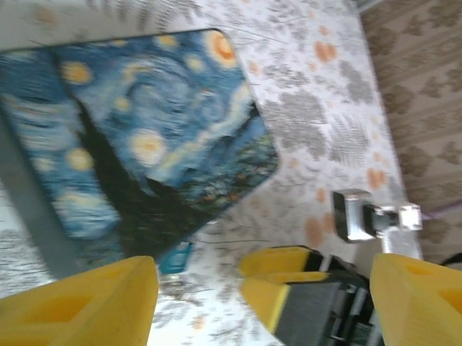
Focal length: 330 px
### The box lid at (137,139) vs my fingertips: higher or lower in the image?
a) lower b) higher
b

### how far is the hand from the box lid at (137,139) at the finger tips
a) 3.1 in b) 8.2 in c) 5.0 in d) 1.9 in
c

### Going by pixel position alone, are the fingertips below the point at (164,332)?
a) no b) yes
a

